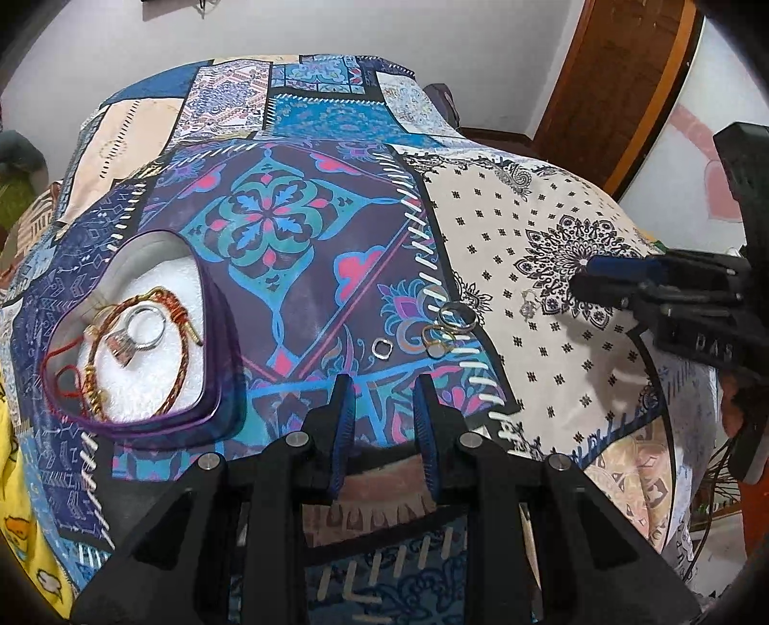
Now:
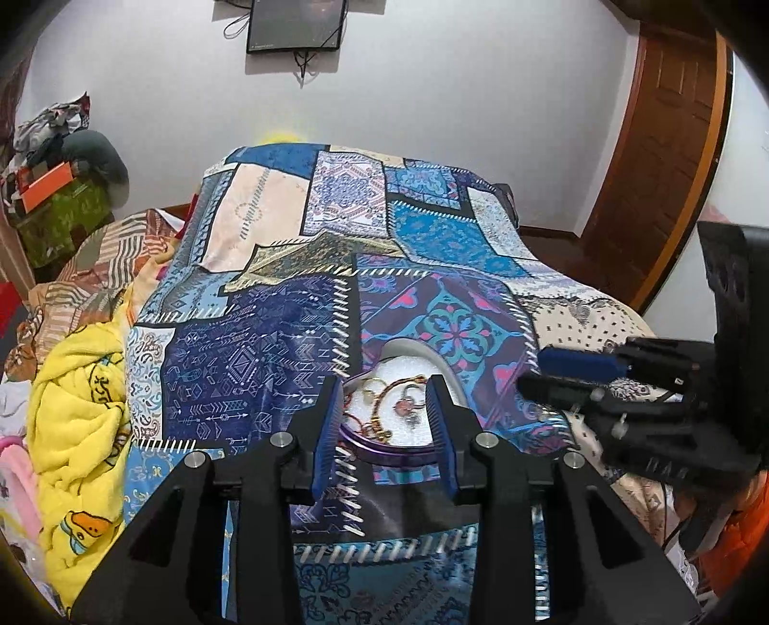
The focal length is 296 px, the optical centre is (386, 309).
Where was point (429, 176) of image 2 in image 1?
[327, 66]
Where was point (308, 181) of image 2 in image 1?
[182, 100]
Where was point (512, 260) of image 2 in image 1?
[428, 137]
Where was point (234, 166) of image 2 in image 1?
[106, 109]
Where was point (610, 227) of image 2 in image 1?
[565, 128]
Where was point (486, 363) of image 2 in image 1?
[317, 252]
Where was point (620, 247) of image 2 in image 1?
[578, 149]
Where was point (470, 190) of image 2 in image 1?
[379, 75]
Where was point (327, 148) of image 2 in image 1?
[210, 62]
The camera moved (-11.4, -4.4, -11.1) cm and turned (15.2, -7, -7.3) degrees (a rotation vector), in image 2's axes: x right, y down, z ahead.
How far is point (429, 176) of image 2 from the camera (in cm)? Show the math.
Same point in image 1: (327, 66)
Lens distortion: too large to triangulate
Depth by eye ~ 70.5 cm
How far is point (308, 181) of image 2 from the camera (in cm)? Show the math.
Same point in image 1: (182, 100)
Lens distortion: too large to triangulate
Depth by eye ~ 59.6 cm
